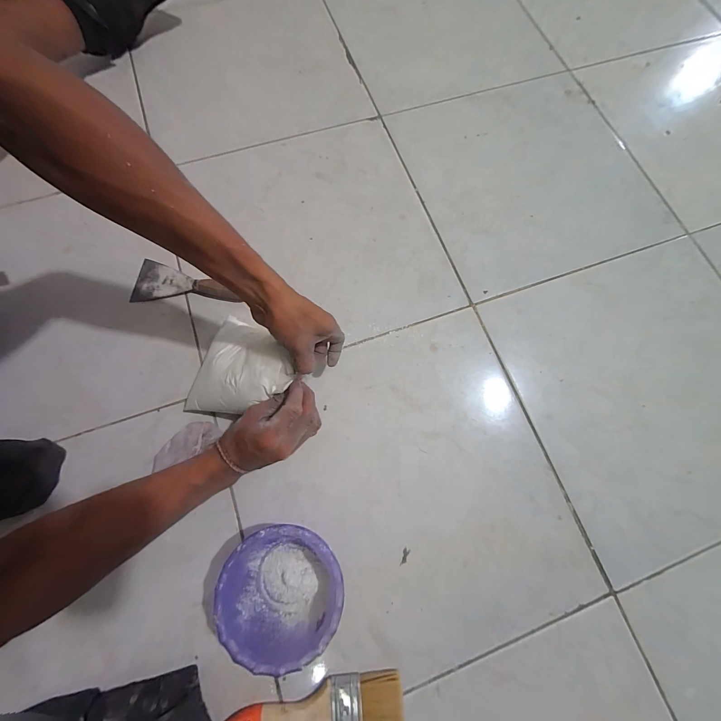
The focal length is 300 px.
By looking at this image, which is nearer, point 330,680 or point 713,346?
point 330,680

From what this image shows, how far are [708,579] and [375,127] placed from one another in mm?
823

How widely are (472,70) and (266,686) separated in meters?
1.009

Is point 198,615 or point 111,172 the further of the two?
point 198,615

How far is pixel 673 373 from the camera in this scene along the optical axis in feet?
1.421

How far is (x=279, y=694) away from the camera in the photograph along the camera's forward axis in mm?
334

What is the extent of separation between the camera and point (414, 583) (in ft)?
1.202

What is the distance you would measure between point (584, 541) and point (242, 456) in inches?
16.97

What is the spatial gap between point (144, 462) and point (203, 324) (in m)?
0.200

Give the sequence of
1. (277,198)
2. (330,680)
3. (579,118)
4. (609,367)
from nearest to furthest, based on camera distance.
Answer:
(330,680)
(609,367)
(277,198)
(579,118)

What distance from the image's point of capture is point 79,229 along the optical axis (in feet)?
1.568

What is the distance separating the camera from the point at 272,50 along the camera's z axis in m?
0.619

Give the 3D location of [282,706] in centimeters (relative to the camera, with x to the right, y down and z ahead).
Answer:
(-8.4, 37.4, 32.8)

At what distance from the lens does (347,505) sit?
38.7cm

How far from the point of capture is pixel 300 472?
1.297 feet

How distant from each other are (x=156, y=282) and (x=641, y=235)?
78.2 cm

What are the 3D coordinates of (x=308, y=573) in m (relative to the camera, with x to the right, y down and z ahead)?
(-0.060, 0.248, 0.353)

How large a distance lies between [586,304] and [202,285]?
57.5cm

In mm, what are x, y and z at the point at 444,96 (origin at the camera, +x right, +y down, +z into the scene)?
(161, -506, 583)

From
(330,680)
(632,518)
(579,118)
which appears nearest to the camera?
(330,680)

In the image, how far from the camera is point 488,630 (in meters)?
0.354

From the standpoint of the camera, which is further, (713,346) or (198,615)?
(713,346)

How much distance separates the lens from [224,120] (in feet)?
1.841
